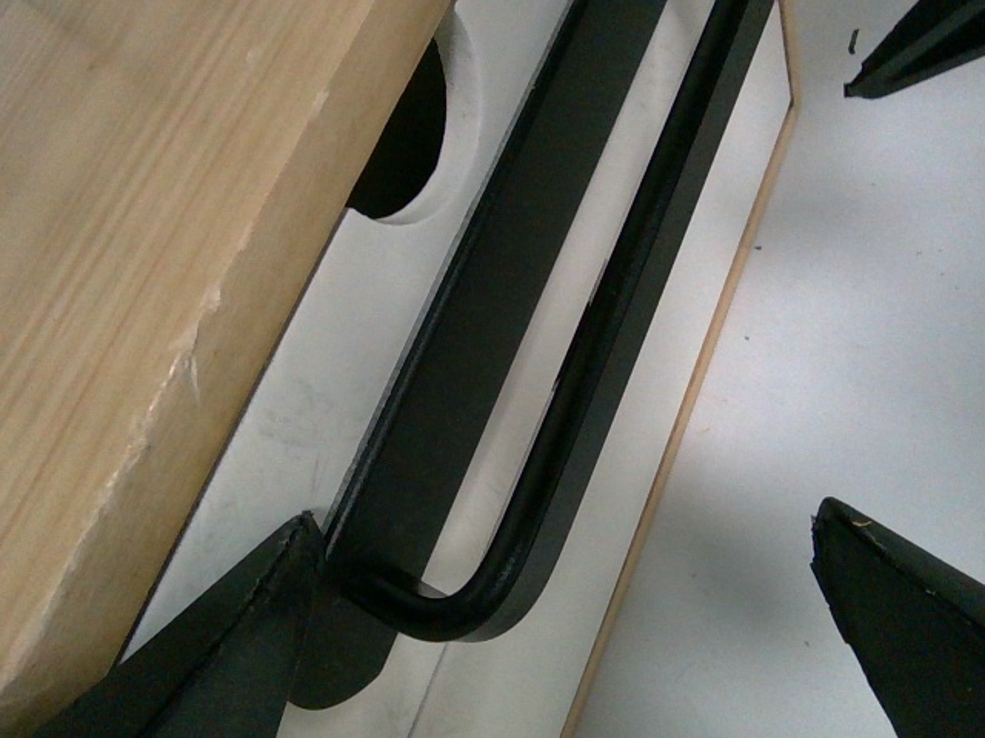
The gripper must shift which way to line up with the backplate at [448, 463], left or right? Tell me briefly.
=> That's left.
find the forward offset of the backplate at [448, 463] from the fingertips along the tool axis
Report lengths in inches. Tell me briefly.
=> Around 0.6 inches to go.
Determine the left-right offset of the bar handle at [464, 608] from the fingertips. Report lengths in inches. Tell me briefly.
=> Approximately 0.5 inches to the left.
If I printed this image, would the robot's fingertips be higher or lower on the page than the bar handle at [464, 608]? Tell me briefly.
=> In the image, the robot's fingertips appear higher than the bar handle at [464, 608].
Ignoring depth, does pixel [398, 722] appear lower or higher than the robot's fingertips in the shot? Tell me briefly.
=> In the shot, pixel [398, 722] appears lower than the robot's fingertips.
